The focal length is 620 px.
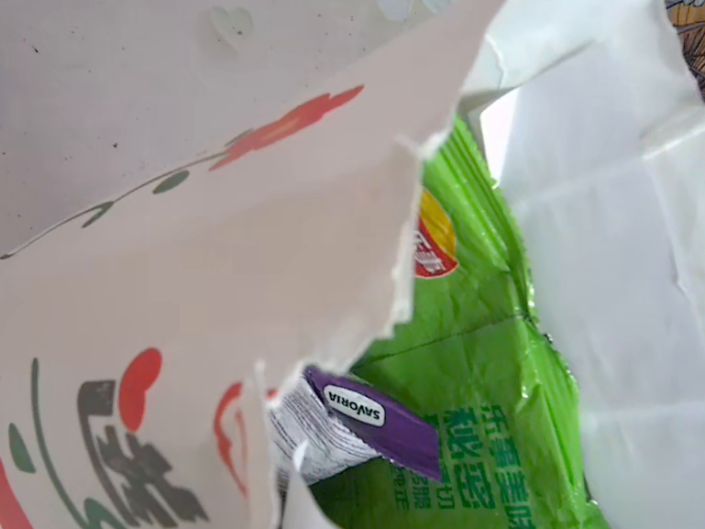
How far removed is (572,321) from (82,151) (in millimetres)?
281

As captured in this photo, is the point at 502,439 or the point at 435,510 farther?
the point at 435,510

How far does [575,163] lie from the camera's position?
17.8 cm

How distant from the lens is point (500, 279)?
191 mm

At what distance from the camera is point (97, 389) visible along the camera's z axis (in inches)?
3.81

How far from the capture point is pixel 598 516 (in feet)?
0.664

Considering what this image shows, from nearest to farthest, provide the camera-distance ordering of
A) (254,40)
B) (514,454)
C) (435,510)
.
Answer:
1. (514,454)
2. (435,510)
3. (254,40)

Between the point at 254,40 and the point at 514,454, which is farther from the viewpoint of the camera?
the point at 254,40

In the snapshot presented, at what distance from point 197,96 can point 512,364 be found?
0.940 ft

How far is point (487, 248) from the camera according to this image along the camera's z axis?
188 millimetres

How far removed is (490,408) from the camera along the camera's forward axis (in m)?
0.201

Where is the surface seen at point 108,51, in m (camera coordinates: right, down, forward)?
(-0.151, -0.121, 0.373)

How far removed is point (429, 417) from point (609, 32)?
0.387 ft

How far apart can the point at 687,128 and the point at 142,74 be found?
31.5 cm

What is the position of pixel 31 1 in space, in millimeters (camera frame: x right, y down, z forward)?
(-190, -144, 353)

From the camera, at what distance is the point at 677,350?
0.180 meters

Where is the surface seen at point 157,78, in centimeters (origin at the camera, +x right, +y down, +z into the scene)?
(-12.5, -10.9, 38.8)

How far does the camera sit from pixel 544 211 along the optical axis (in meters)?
0.185

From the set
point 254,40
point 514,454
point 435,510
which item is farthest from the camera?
point 254,40

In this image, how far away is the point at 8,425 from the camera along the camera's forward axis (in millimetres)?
126

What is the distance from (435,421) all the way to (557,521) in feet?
0.153

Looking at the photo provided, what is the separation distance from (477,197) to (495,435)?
0.072m
